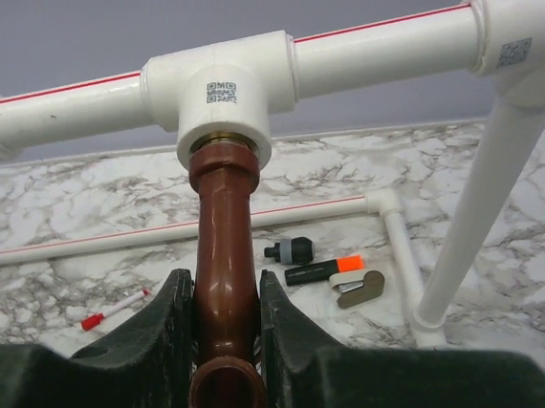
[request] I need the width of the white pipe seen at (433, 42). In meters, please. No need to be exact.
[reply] 0.02 m
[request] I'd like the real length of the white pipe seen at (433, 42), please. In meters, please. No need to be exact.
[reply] 0.07 m
